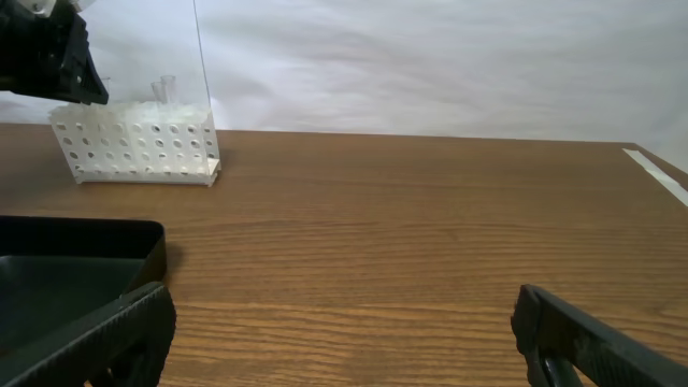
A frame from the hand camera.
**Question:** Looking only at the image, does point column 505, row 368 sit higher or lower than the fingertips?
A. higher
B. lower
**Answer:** B. lower

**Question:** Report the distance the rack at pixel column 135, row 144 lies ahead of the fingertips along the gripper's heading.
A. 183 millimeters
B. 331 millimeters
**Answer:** B. 331 millimeters

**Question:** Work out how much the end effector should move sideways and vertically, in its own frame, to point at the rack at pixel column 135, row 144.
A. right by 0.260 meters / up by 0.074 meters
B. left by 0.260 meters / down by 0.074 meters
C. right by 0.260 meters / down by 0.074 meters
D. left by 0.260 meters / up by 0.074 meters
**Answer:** B. left by 0.260 meters / down by 0.074 meters

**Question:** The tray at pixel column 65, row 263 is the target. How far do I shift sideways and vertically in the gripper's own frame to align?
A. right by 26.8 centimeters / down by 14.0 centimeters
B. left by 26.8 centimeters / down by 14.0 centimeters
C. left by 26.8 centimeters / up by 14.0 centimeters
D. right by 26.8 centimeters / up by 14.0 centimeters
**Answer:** B. left by 26.8 centimeters / down by 14.0 centimeters

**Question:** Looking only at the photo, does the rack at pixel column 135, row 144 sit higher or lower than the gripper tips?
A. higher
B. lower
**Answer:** A. higher

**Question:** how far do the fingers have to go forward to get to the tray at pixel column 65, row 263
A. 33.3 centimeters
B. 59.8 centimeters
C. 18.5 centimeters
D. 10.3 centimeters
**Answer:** C. 18.5 centimeters

